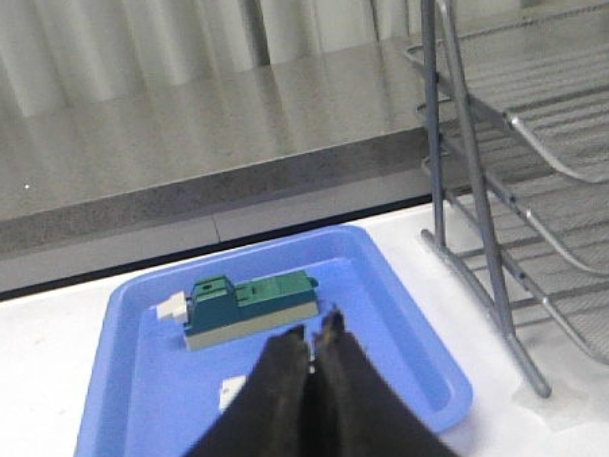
please estimate depth for pixel <489, 8>
In metres, please.
=> 1.318 meters
What is the depth value of pixel <2, 125> in metres?
=> 1.268 meters
What depth does the camera see pixel <204, 376> at in metres?
=> 0.537 meters
Check: pixel <299, 171> nearer than 0.4 meters to camera?
=> no
Pixel <438, 254> is how far from the camera in metres?
=> 0.637 meters
Checking: how far is pixel <255, 345> from my camera right now in metres?
=> 0.561 meters
